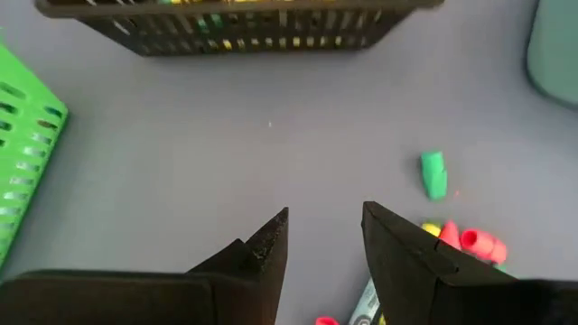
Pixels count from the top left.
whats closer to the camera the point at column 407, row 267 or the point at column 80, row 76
point at column 407, row 267
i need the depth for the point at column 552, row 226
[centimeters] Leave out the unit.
15.4
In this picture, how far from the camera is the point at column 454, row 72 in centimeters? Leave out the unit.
16.7
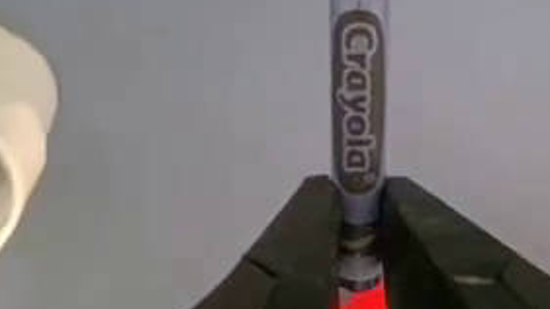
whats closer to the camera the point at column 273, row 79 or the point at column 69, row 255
point at column 273, row 79
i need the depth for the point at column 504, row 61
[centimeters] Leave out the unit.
19.4
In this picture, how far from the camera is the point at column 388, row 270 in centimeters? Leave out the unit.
9.6
